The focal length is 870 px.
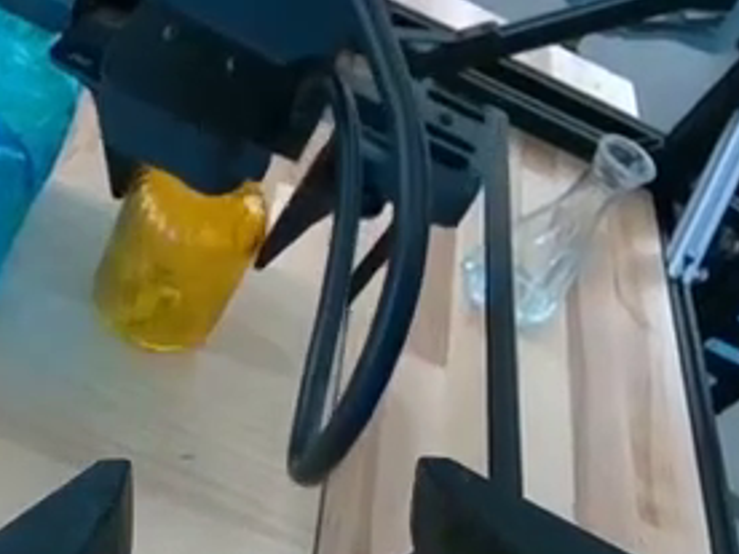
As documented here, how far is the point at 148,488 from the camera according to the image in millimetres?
346

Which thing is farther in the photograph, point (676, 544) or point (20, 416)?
point (676, 544)

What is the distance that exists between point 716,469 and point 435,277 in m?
0.222

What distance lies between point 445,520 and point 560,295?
0.540 metres

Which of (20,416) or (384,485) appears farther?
(384,485)

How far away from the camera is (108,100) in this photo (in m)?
0.272

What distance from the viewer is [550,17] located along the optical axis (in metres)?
0.735

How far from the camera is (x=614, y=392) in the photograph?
61.2cm

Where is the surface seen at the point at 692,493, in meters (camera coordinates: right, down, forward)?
(0.199, 0.138, 0.581)

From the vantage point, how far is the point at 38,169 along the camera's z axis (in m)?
0.370

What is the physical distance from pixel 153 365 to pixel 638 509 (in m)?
0.319

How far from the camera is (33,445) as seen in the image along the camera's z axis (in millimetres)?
333

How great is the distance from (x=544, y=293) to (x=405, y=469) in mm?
186

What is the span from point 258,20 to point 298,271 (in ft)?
1.046

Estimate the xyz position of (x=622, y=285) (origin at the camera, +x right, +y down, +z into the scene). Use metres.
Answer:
(0.186, 0.008, 0.702)

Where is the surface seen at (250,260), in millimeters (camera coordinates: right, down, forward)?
(-51, -7, 370)

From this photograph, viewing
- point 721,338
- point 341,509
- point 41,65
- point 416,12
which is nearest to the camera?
point 41,65

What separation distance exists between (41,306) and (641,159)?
0.362 m

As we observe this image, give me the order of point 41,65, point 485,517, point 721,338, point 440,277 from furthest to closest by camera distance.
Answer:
1. point 721,338
2. point 440,277
3. point 41,65
4. point 485,517

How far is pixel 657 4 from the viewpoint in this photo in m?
0.718

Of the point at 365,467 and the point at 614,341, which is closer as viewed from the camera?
the point at 365,467

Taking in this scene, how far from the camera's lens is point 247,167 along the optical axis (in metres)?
0.272

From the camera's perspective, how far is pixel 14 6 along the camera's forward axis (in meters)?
0.318
